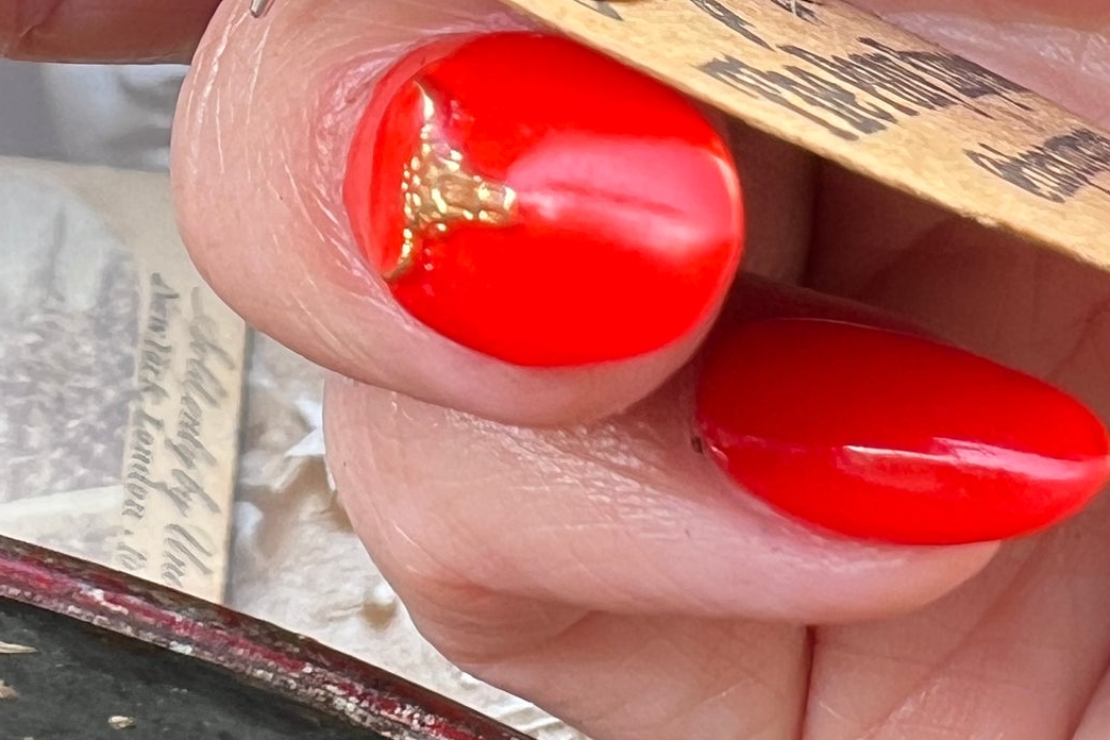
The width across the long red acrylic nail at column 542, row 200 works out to 1.3 centimetres.
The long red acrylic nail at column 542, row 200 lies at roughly 11.9 centimetres from the camera.
